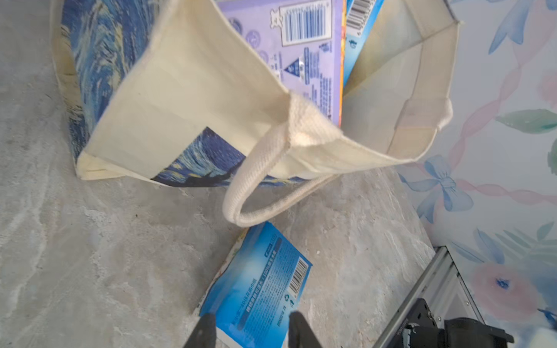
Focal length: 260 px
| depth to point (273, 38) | 19.2 centimeters |
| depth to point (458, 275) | 72.6 centimeters |
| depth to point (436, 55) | 26.3 centimeters |
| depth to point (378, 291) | 52.2 centimeters |
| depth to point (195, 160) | 21.7 centimeters |
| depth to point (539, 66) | 54.7 centimeters |
